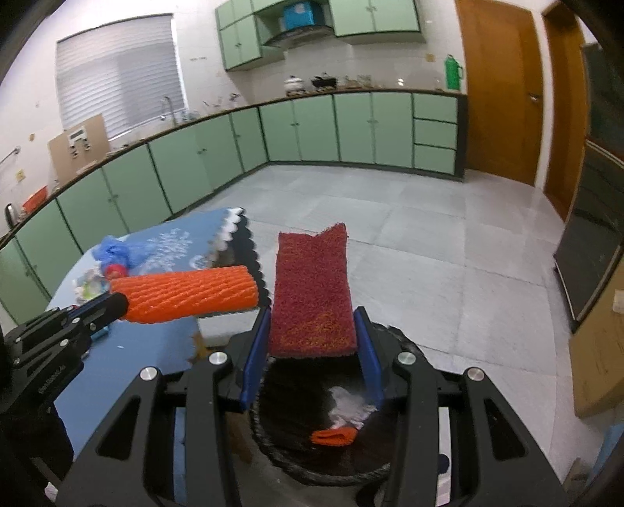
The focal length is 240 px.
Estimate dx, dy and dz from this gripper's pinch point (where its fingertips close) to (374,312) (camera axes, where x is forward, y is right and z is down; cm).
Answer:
(71.6, 22.6, 17.2)

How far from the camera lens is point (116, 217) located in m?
1.331

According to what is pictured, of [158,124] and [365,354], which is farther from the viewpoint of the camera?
[158,124]

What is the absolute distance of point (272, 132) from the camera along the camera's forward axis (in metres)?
2.374

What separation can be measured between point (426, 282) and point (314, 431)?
28.41 inches

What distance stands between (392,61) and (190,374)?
2704mm

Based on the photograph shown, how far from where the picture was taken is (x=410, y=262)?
1.029m

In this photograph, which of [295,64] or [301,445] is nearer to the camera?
[301,445]

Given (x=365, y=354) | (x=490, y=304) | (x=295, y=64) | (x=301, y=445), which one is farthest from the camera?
(x=295, y=64)

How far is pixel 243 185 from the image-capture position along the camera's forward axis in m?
2.220

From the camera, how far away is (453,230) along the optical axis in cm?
117.3

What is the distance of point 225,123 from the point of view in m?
1.964

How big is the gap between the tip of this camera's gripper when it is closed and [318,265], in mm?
31

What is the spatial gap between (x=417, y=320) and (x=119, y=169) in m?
2.062

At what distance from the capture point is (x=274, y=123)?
2.281m

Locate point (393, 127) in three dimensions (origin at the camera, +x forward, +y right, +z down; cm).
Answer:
(173.6, 67.6, -108.0)

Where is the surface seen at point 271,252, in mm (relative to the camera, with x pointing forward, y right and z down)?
(1243, -219, -18)

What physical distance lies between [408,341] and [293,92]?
8.637ft

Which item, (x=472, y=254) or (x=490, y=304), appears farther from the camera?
(x=472, y=254)

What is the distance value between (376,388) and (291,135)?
2581mm

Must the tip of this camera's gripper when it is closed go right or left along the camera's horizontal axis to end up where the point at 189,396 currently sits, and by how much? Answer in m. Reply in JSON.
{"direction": "left", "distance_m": 0.038}

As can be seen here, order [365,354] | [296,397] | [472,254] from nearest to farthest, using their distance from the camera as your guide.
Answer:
[365,354] → [296,397] → [472,254]

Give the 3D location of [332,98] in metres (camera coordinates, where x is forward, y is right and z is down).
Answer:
(1.827, 0.173, -1.422)

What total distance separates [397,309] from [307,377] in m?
0.470

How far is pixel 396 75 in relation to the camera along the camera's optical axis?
1791mm

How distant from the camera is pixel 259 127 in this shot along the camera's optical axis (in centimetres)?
235.5

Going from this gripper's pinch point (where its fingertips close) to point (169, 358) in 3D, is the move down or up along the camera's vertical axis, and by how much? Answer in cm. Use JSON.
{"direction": "down", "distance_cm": 8.6}
